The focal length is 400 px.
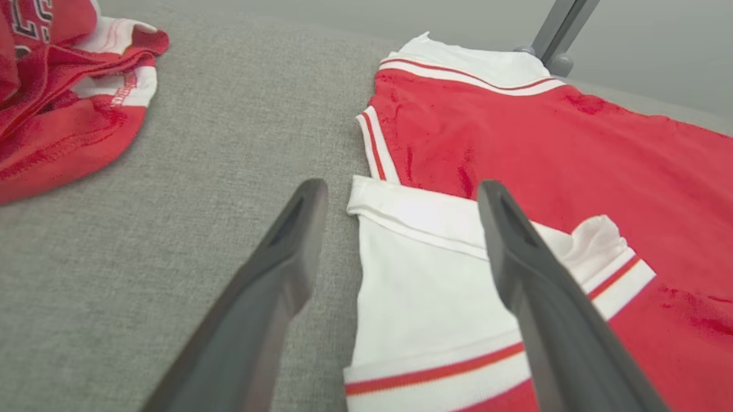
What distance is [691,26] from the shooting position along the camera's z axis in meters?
0.53

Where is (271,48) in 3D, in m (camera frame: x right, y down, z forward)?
(-0.069, -0.114, 0.289)

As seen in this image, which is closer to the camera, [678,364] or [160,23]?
[678,364]

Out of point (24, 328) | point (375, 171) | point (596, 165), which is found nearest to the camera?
point (24, 328)

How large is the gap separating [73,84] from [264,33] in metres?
0.14

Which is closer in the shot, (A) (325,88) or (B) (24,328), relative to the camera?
(B) (24,328)

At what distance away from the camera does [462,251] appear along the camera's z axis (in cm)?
18.6

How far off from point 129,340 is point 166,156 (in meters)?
0.09

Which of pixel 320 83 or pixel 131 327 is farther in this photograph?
pixel 320 83

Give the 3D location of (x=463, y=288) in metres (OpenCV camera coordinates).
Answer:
(0.043, 0.036, 0.176)

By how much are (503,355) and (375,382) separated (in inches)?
2.00

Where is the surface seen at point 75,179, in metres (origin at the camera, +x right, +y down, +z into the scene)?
(-0.131, -0.012, 0.193)

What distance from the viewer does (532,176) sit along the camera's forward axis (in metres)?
0.24

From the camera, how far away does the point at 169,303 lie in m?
0.17

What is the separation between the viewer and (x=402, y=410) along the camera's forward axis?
0.496 ft

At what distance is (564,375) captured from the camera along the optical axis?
0.06 m

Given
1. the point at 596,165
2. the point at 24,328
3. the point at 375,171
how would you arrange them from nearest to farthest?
1. the point at 24,328
2. the point at 375,171
3. the point at 596,165

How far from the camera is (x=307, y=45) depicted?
0.30 m

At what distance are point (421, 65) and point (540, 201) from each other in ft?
0.44

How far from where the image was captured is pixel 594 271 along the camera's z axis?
18.7 cm

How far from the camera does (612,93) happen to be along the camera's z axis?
13.75 inches

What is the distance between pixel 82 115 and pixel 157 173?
0.04m

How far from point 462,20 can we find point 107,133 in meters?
0.52
